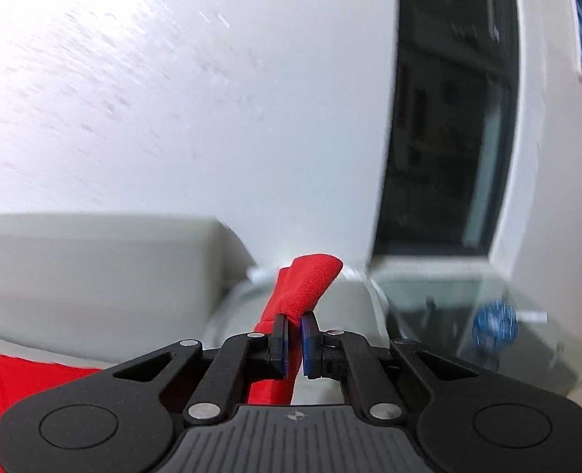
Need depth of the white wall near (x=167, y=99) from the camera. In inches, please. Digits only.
21.0
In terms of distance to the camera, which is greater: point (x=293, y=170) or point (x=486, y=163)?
point (x=486, y=163)
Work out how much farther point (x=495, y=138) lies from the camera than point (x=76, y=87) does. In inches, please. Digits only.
10.7
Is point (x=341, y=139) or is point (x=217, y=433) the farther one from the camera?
point (x=341, y=139)
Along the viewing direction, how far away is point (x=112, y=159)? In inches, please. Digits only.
22.2
